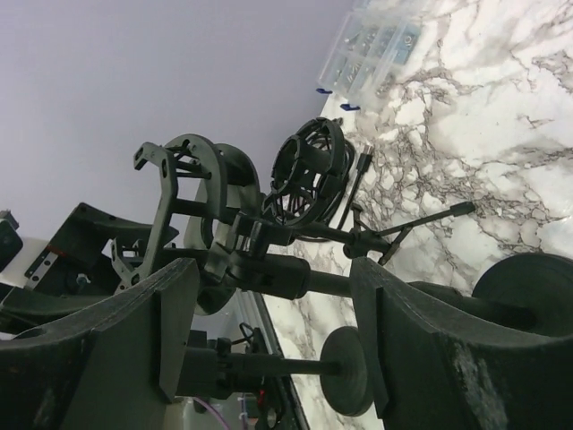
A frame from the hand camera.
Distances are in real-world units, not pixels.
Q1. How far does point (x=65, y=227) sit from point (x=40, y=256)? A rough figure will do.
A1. 0.04 metres

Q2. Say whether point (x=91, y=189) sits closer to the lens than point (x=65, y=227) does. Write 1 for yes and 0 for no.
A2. 0

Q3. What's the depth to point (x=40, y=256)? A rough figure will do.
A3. 0.36 metres

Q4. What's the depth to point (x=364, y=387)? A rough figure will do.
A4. 0.42 metres

